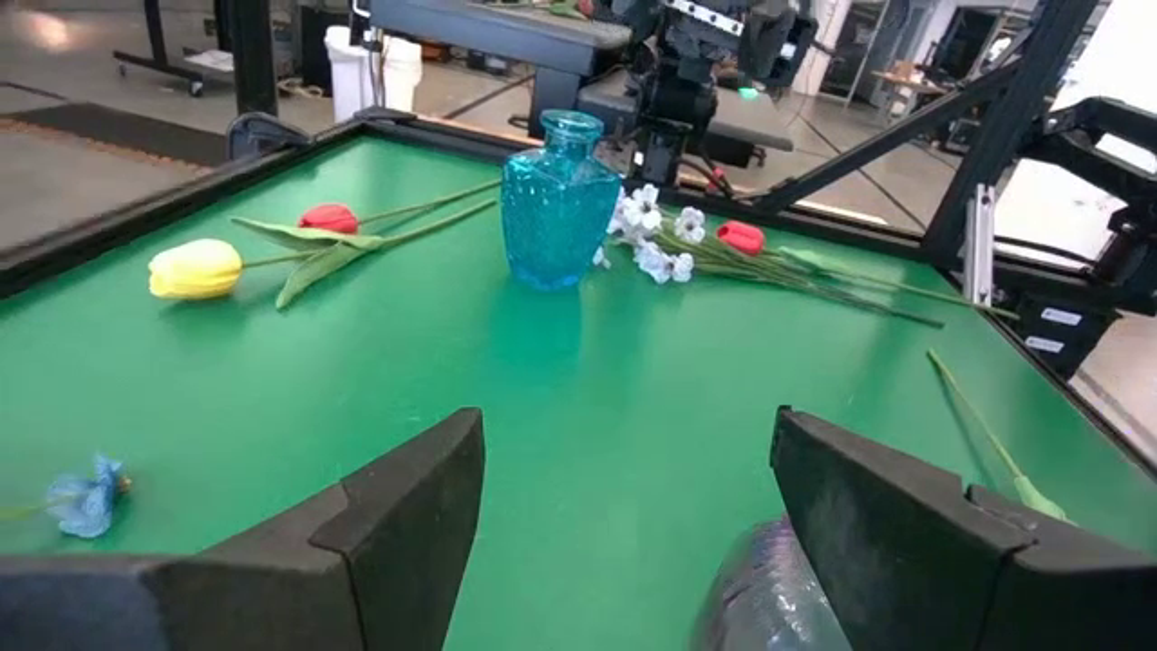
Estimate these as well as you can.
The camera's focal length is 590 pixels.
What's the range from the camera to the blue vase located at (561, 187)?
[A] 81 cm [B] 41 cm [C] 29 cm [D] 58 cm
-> [B] 41 cm
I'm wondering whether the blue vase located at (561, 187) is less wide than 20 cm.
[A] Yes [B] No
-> [A] Yes
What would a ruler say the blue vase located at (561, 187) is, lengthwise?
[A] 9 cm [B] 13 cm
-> [B] 13 cm
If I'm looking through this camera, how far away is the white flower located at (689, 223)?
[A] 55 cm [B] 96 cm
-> [A] 55 cm
